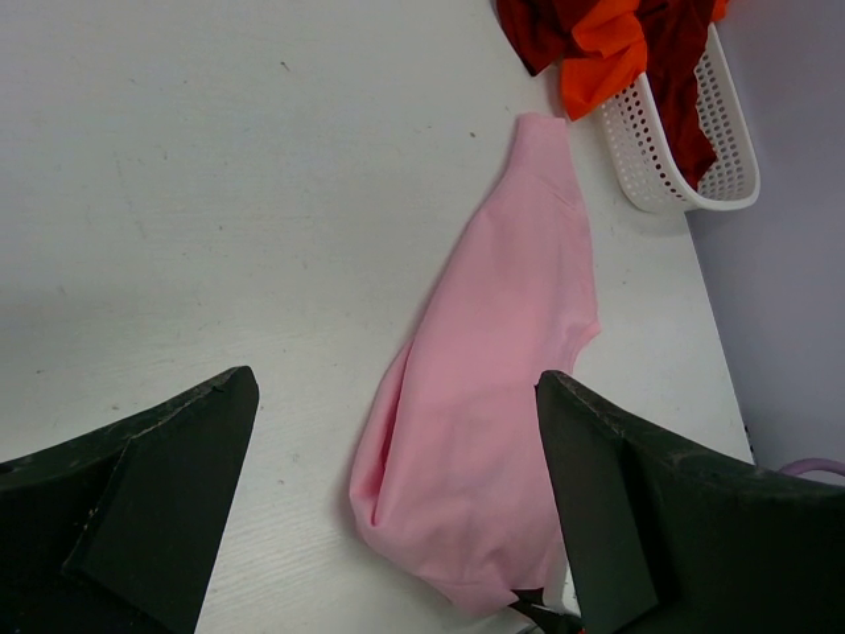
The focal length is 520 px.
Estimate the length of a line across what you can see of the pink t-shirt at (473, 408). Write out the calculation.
Physical size: about 46.6 cm
Edge pixels: (447, 597), (511, 139)
Apparent size = sqrt((511 - 447)^2 + (597 - 139)^2) = 462 px
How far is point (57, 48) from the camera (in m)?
0.353
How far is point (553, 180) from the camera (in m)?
0.610
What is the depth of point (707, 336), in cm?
72.9
